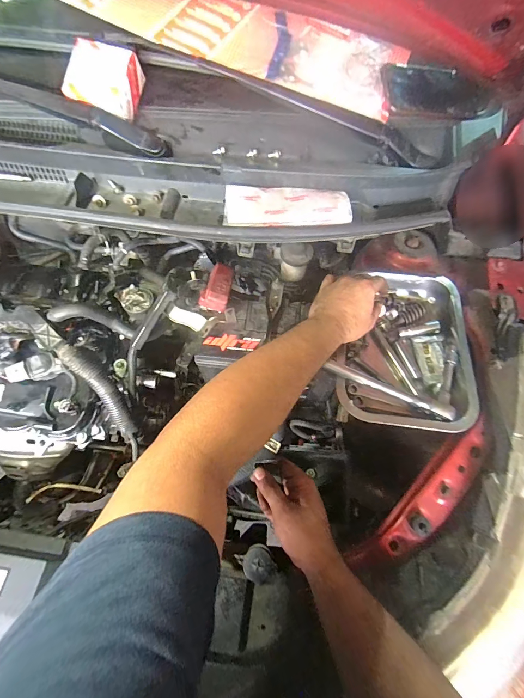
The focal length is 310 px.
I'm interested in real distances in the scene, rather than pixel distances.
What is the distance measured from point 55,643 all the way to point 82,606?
0.015 metres

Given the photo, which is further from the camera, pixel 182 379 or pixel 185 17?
pixel 182 379

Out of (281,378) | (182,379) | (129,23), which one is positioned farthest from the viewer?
(182,379)

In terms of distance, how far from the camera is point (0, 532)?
0.475 m

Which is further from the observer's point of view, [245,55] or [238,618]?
[245,55]

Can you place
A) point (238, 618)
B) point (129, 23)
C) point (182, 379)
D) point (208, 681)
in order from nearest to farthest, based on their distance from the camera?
point (208, 681), point (238, 618), point (129, 23), point (182, 379)

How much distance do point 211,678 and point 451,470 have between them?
0.399 m

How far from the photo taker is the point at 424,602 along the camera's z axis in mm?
382

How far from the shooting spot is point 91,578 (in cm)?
16.5

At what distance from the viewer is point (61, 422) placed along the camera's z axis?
51.1 centimetres

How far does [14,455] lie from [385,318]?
2.433 feet

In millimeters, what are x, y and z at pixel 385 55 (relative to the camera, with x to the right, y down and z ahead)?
(195, -463, 497)

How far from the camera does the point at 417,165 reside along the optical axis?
0.503 m

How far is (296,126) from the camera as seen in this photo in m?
0.493

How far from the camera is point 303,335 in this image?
0.368 m

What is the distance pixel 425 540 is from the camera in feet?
1.372

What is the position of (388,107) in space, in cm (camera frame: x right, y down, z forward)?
(20.1, -38.5, 50.2)

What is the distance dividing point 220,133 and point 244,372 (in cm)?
42.5

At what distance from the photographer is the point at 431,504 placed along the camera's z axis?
1.386 ft

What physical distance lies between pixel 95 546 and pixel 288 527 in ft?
0.750

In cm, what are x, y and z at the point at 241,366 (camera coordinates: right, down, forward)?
(-2.0, 1.8, 31.5)
